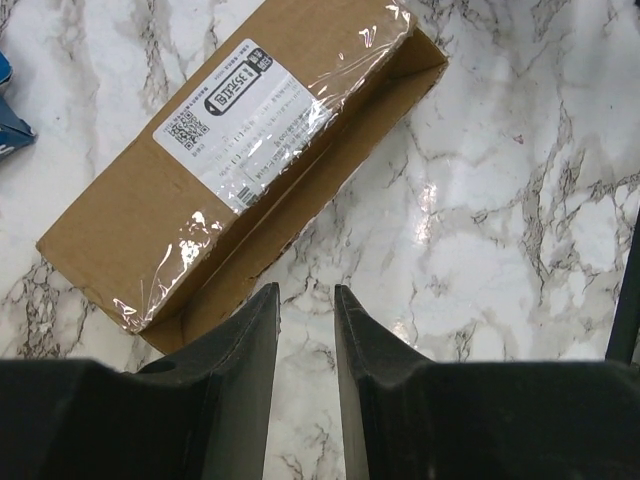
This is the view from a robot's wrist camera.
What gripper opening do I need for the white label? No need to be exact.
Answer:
3 in.
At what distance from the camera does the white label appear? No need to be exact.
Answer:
8 in.
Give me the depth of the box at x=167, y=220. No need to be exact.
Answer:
8 in.
